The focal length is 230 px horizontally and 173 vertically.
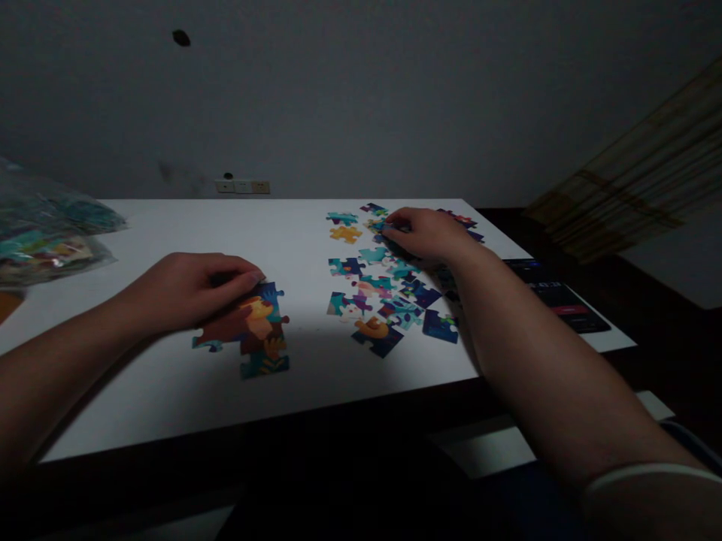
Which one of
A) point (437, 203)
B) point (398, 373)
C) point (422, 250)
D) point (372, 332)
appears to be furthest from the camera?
point (437, 203)

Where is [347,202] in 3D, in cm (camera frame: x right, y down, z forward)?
(-3.1, -18.9, 48.5)

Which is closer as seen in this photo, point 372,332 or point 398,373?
point 398,373

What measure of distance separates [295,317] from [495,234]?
16.82 inches

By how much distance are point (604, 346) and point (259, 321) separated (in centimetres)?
43.0

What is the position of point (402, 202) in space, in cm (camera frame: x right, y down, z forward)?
(9.3, -20.7, 54.4)

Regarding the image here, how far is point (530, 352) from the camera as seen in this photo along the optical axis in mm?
224

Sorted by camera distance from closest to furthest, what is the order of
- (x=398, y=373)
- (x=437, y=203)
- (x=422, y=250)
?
(x=398, y=373), (x=422, y=250), (x=437, y=203)

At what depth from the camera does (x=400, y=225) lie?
0.384 meters

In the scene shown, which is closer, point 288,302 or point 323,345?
point 323,345

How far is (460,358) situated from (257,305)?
0.816 feet

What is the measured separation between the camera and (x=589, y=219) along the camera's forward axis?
1.600 m

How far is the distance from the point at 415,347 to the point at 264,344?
0.168 meters

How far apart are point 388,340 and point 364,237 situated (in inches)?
8.87

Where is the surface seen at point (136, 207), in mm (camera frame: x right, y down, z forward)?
(-382, -141, 355)

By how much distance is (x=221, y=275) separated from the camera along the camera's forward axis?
0.219m

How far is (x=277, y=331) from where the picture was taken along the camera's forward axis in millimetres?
254

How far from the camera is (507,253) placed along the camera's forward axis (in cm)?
43.8

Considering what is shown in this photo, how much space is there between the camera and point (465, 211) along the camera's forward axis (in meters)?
0.530

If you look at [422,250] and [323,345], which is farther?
[422,250]

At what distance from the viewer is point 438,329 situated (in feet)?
0.979

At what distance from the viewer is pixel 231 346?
0.233 metres

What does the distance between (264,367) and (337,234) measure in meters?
0.278
